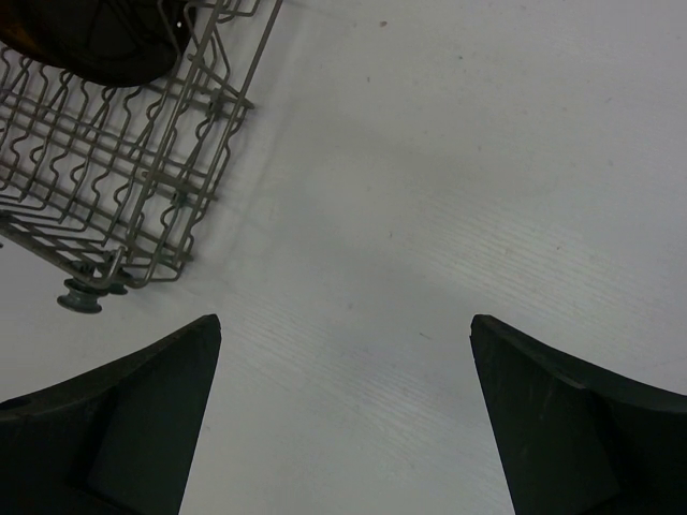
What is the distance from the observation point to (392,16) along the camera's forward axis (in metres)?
0.34

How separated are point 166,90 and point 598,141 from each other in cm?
36.2

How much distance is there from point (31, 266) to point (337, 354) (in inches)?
12.98

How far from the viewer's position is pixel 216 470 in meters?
0.36

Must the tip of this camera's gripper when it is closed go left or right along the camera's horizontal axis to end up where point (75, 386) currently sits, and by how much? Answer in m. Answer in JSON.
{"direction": "left", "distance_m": 0.054}

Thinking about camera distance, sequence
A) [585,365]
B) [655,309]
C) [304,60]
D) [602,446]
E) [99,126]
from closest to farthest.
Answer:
1. [602,446]
2. [585,365]
3. [655,309]
4. [304,60]
5. [99,126]

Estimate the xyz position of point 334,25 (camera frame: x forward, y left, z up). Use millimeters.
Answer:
(352, 12, 198)

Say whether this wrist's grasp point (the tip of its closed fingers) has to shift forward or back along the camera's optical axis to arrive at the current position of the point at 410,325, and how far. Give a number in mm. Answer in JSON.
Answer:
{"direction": "forward", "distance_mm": 172}

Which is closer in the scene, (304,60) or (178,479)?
(178,479)

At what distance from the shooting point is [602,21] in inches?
11.70

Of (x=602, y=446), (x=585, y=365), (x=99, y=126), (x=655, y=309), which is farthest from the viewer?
(x=99, y=126)

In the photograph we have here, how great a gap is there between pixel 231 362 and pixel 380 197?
186mm

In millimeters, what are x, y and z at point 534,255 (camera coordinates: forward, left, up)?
(300, -132, 3)

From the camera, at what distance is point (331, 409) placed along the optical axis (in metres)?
0.33

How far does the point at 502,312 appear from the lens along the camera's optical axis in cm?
30.4

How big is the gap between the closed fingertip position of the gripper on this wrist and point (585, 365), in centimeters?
7.7

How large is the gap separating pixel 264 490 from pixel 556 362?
0.32m

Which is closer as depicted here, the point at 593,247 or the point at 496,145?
the point at 593,247

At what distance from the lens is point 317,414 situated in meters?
0.34

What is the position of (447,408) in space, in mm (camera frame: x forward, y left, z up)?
(310, -72, -109)

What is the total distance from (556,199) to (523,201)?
0.073 feet

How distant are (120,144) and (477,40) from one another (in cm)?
33.0

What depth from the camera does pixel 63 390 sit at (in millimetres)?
84

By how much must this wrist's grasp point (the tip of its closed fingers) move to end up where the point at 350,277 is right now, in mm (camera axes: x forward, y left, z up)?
(187, -3, 10)

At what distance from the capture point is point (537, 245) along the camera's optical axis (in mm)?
300

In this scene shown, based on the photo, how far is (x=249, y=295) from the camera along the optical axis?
358 millimetres

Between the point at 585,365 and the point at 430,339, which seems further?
the point at 430,339
